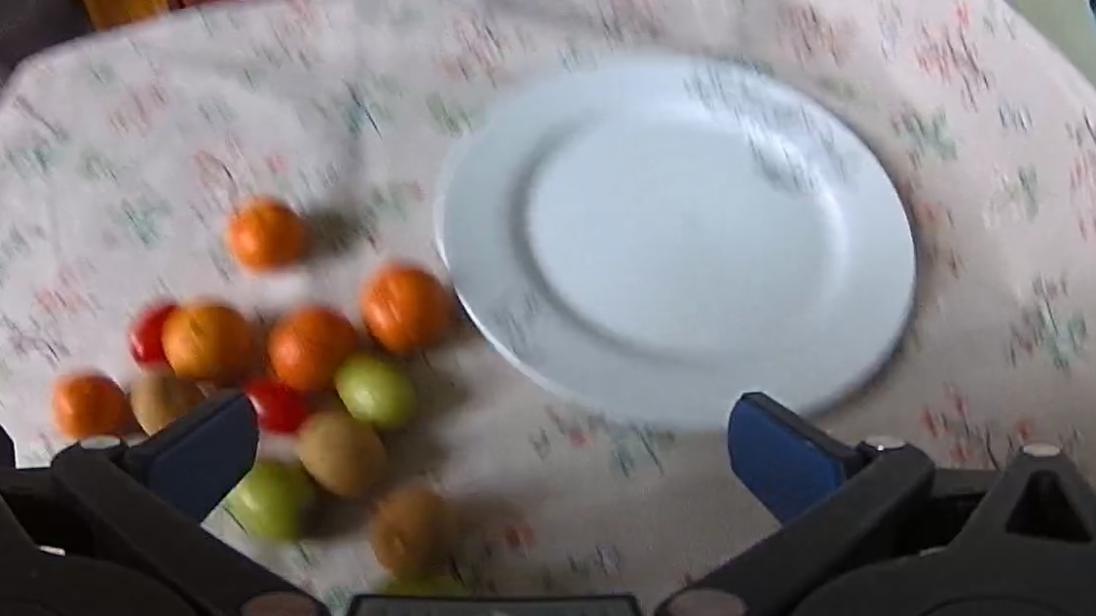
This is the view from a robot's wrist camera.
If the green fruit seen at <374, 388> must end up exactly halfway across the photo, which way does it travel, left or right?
right
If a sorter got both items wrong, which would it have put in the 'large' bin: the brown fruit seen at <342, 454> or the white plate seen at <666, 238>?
the brown fruit
